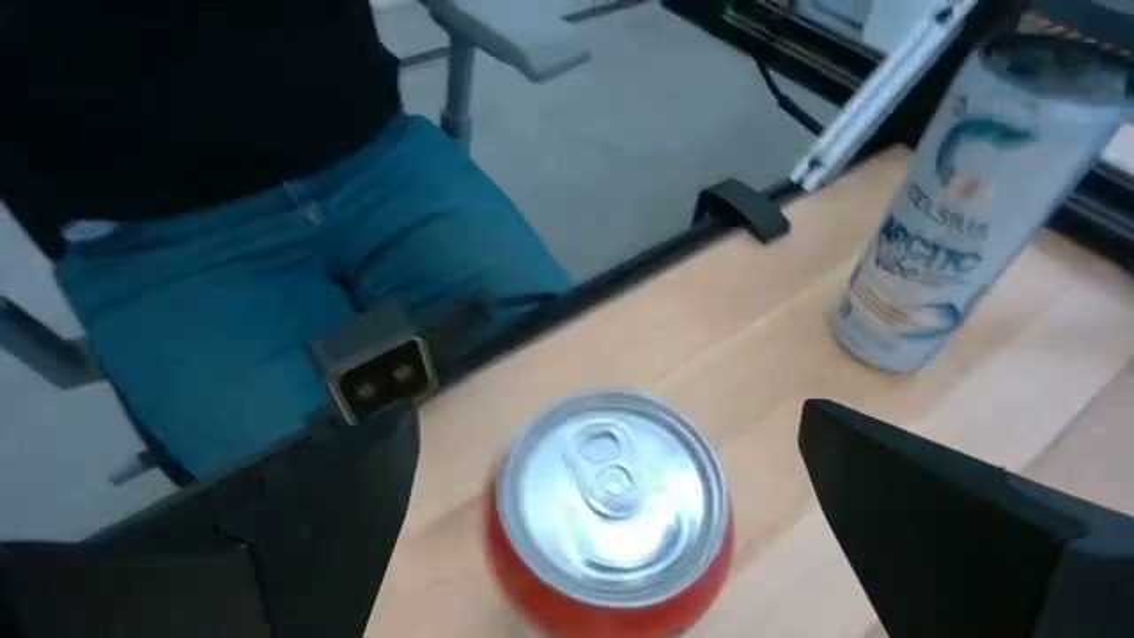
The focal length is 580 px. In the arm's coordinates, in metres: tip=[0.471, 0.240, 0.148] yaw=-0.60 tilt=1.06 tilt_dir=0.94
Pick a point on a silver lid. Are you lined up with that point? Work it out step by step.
Silver lid: pixel (610, 477)
Going straight down, the gripper lands at: (600, 497)
Gap right in the image ~ 0.002 m
Gap up in the image ~ 0.005 m
Image right, in the arm's axes = (cos(yaw), sin(yaw)) = (cos(-0.60), sin(-0.60)) = (0.825, -0.565)
Image up, in the arm's axes = (-sin(yaw), cos(yaw)) = (0.565, 0.825)
Move = gap right * image right + gap up * image up = 0.002 * (0.825, -0.565) + 0.005 * (0.565, 0.825) = (0.004, 0.003) m
New position = tip + move = (0.471, 0.240) + (0.004, 0.003) = (0.475, 0.243) m
Length of the move = sqrt(0.004**2 + 0.003**2) = 0.005 m
Lined up (within 0.02 m)? 0.005 < 0.02, so yes
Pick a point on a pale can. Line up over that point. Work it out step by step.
Pale can: pixel (950, 231)
Going straight down, the gripper lands at: (600, 497)
Gap right in the image ~ 0.154 m
Gap up in the image ~ 0.127 m
Image right, in the arm's axes = (cos(yaw), sin(yaw)) = (cos(-0.60), sin(-0.60)) = (0.825, -0.565)
Image up, in the arm's axes = (-sin(yaw), cos(yaw)) = (0.565, 0.825)
Move = gap right * image right + gap up * image up = 0.154 * (0.825, -0.565) + 0.127 * (0.565, 0.825) = (0.199, 0.018) m
New position = tip + move = (0.471, 0.240) + (0.199, 0.018) = (0.670, 0.258) m
Length of the move = sqrt(0.199**2 + 0.018**2) = 0.200 m
Lined up already (within 0.02 m)? 0.200 >= 0.02, so no
